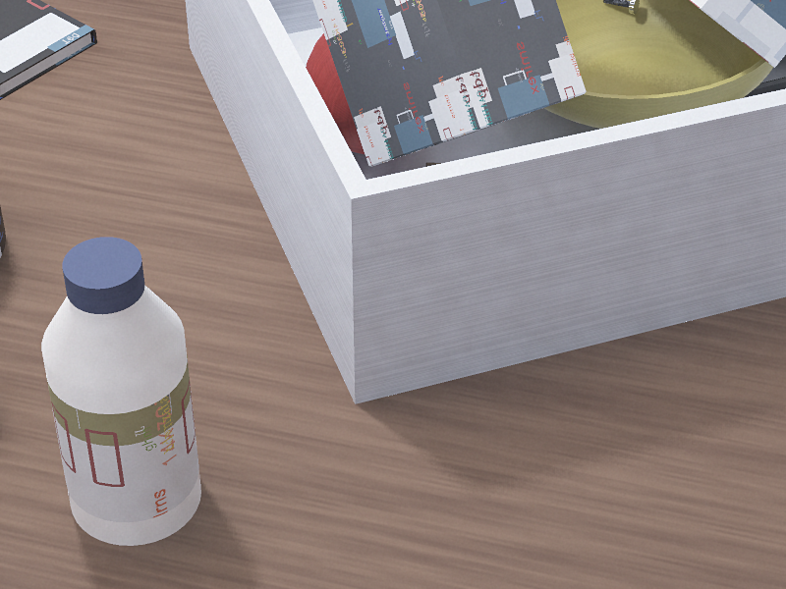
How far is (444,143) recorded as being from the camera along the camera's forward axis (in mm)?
942

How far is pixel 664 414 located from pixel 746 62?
9.42 inches

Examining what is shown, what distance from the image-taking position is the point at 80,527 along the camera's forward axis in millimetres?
751

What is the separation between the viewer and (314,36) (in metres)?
1.02

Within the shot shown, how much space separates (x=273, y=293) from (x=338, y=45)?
0.12 meters

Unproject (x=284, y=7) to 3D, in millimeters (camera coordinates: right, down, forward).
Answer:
(-61, -163, 1006)

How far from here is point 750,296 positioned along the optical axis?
849mm

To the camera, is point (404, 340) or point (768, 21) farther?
point (768, 21)

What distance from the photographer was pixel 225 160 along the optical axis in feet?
3.07

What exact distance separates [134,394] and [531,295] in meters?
0.20

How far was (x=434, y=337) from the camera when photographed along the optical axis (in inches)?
31.24

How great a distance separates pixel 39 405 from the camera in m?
0.80

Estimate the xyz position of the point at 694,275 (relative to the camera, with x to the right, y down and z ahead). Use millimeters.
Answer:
(140, -9, 825)

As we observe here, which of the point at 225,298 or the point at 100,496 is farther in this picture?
the point at 225,298

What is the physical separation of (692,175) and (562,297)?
80 millimetres

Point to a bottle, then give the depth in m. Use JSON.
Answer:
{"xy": [121, 399], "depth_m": 0.685}

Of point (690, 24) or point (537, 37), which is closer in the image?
point (537, 37)

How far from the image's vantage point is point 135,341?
2.231ft
